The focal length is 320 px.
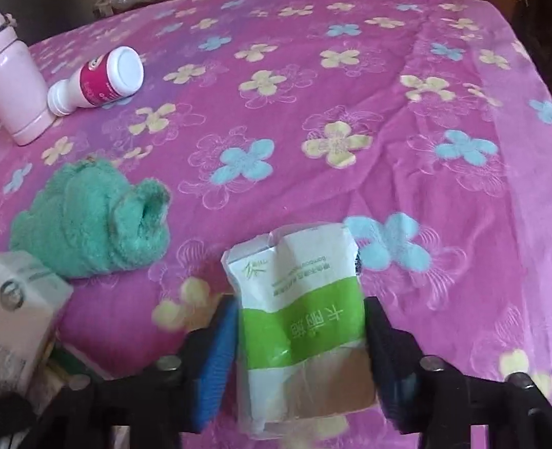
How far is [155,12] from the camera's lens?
475 mm

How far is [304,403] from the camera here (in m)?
0.097

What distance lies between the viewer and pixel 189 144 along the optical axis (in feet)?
0.677

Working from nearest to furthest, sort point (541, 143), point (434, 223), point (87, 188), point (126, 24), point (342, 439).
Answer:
point (342, 439) → point (87, 188) → point (434, 223) → point (541, 143) → point (126, 24)

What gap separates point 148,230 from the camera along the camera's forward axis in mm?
124

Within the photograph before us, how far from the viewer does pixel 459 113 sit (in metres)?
0.190

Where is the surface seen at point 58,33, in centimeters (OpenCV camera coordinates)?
(-135.4, -114.4, 130.8)

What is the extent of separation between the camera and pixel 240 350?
0.364 feet

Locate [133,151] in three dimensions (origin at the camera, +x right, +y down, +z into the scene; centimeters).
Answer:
(-10.7, -5.4, 21.5)

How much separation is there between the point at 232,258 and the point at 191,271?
0.033 meters

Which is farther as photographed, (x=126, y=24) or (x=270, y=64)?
(x=126, y=24)

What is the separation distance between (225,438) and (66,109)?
333 millimetres

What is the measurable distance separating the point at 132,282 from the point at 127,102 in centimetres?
19.6

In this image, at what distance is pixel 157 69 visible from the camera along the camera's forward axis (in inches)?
11.64

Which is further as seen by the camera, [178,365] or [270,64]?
[270,64]

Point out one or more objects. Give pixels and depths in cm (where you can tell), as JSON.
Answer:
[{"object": "pink flask", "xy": [12, 78]}, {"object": "pink flowered tablecloth", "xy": [393, 89], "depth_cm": 21.3}, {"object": "green towel", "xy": [90, 216], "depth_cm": 12.0}]

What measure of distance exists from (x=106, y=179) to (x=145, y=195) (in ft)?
0.098

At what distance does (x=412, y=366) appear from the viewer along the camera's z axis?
76 mm
